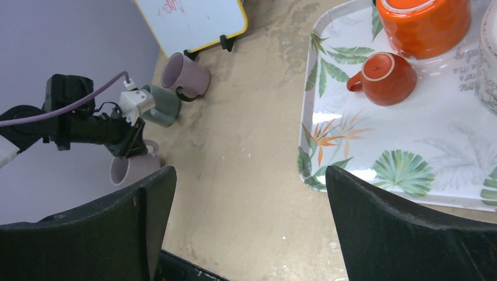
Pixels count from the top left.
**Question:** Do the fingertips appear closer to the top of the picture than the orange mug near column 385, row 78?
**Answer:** no

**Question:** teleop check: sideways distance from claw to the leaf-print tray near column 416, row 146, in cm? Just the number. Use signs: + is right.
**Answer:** +20.4

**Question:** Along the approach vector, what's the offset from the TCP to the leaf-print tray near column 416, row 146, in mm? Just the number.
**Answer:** 111

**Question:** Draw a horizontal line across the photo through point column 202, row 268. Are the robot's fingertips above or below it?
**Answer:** above

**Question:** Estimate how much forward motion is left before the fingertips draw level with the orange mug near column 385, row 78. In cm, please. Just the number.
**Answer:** 16.7

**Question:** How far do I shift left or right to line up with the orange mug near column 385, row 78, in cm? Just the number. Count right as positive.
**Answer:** +16.0

